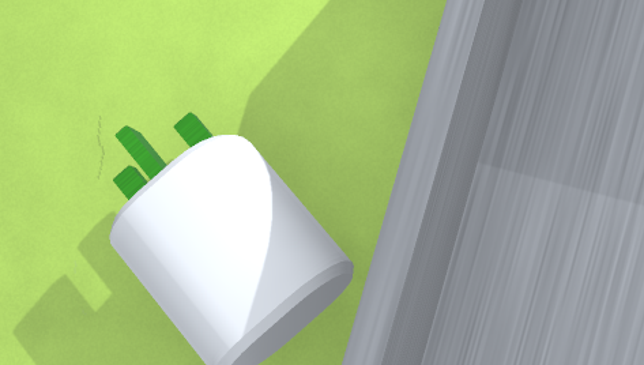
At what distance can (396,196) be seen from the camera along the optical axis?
0.545ft

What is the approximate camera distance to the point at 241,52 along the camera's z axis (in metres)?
0.26

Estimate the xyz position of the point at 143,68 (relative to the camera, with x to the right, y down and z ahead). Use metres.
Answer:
(-0.051, -0.033, 0.266)

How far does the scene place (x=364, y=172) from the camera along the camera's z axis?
24.7 cm

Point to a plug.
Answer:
[223, 247]

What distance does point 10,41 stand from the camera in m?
0.28

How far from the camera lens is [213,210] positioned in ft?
0.71

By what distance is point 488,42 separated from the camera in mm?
191

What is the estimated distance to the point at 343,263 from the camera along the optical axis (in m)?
0.22

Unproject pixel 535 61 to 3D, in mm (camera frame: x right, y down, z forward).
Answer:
(58, -33, 238)

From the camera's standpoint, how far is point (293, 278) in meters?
0.21
